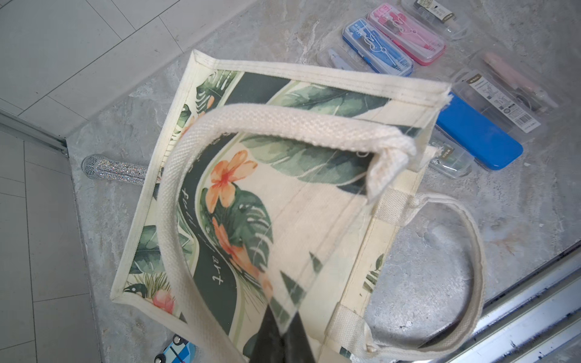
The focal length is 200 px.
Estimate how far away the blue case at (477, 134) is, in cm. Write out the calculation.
True size ≈ 5.7 cm
Edges: (466, 149), (489, 120)
Apparent size = √((489 − 466)² + (149 − 120)²) = 37 px
Distance from the camera = focal length × true size ÷ apparent size = 200 × 5.7 ÷ 37 = 30.8 cm
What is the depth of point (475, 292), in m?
0.27
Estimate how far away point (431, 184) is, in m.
0.31
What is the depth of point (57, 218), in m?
0.43
